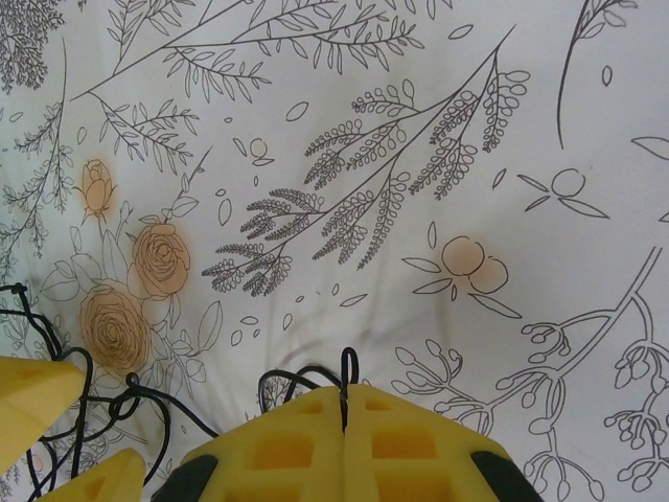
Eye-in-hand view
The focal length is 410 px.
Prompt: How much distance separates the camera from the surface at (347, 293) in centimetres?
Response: 11.9 centimeters.

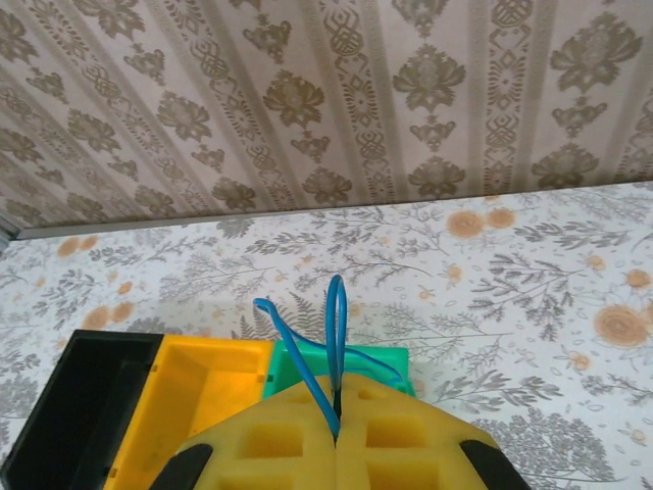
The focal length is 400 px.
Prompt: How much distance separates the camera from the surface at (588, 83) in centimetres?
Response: 36.7 centimeters.

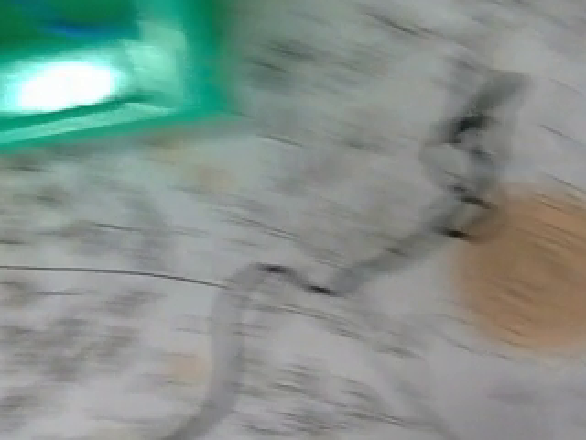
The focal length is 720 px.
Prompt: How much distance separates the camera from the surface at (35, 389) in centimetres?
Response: 21.3 centimeters.

